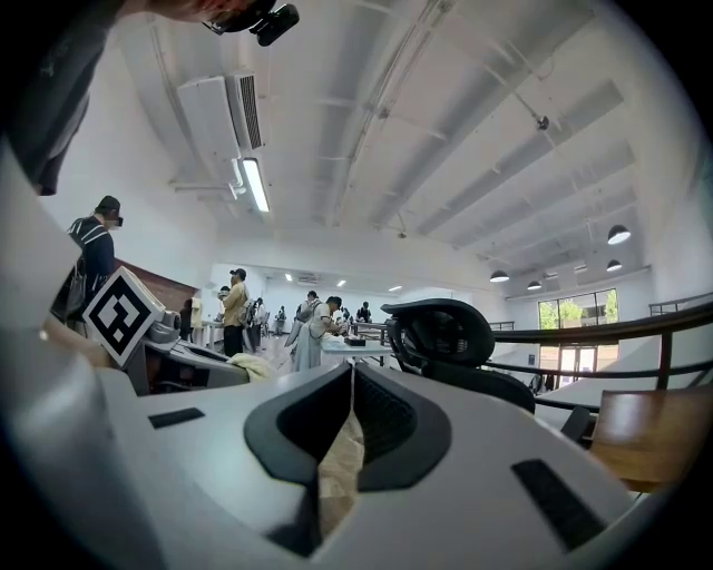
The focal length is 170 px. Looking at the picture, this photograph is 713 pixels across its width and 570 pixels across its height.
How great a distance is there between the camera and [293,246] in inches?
151.76

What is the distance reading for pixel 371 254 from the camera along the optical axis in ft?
13.981

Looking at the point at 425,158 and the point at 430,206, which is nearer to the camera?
the point at 425,158

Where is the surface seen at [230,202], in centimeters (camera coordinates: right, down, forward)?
(-264.7, -169.7, 280.6)

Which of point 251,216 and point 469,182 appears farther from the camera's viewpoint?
point 251,216

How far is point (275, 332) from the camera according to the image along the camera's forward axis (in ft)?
15.460

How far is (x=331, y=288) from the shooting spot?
4.994 metres

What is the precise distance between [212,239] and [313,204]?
2622mm

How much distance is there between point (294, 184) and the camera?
8.998 ft

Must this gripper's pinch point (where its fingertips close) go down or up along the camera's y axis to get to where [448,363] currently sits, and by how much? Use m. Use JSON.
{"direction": "down", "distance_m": 0.113}

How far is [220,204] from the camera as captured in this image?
2.832m

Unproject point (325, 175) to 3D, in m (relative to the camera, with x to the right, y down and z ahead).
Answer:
(-0.541, -1.867, 2.583)

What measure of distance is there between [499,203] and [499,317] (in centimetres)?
407.2

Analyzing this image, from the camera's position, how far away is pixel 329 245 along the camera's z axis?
403.7 centimetres

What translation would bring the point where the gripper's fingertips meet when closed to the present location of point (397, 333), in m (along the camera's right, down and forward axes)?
(0.103, 0.068, 0.283)

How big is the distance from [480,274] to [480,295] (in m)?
0.700

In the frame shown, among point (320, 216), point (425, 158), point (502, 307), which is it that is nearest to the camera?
point (425, 158)

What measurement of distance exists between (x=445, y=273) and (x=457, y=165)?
122.00 inches

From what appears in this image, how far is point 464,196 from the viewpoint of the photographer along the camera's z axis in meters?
2.863

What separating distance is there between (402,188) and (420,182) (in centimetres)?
39.9

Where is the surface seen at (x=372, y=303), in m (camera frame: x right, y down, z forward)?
(0.474, 0.617, 5.124)

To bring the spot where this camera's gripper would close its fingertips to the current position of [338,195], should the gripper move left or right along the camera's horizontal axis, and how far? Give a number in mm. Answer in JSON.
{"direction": "left", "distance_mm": 369}

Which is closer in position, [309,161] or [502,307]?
[309,161]

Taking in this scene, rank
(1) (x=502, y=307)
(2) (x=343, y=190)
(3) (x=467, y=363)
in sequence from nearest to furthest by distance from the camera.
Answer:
(3) (x=467, y=363) → (2) (x=343, y=190) → (1) (x=502, y=307)

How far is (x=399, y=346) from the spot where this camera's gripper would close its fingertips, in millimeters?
319

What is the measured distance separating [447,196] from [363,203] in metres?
1.741

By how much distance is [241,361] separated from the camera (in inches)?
6.12
